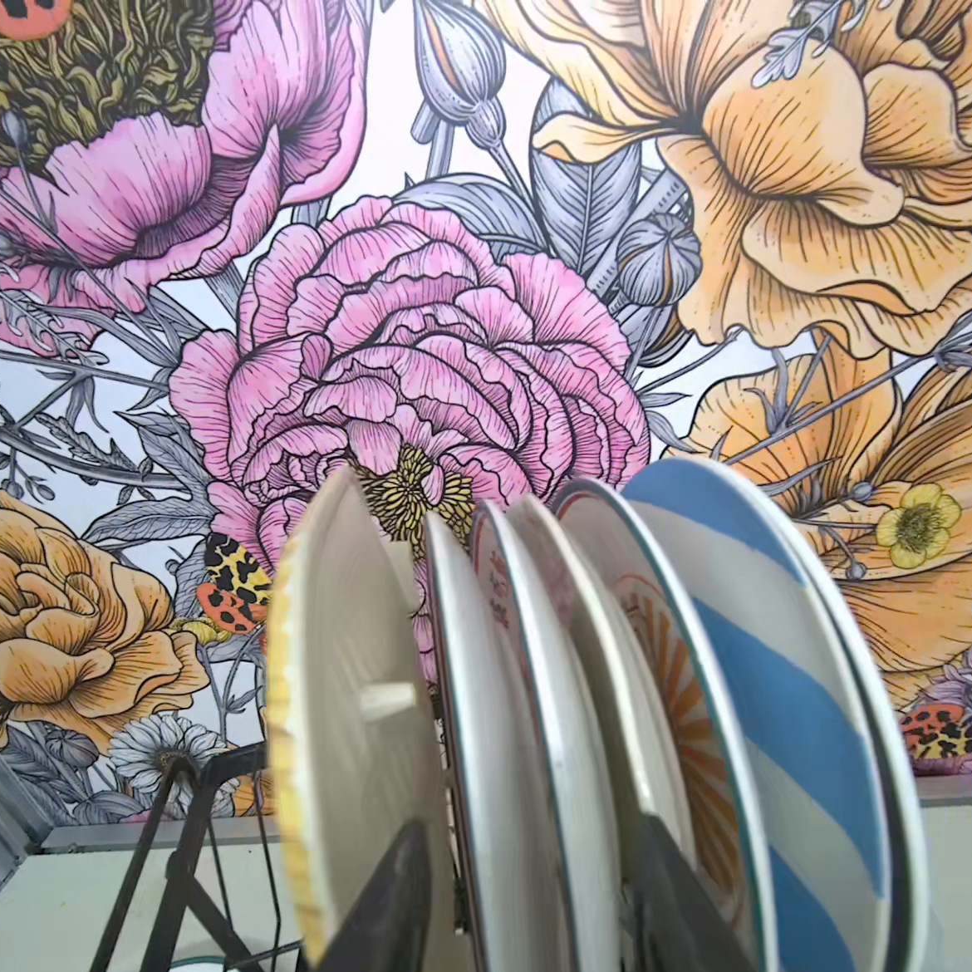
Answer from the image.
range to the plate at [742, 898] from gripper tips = 0.075 m
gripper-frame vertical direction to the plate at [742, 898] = down
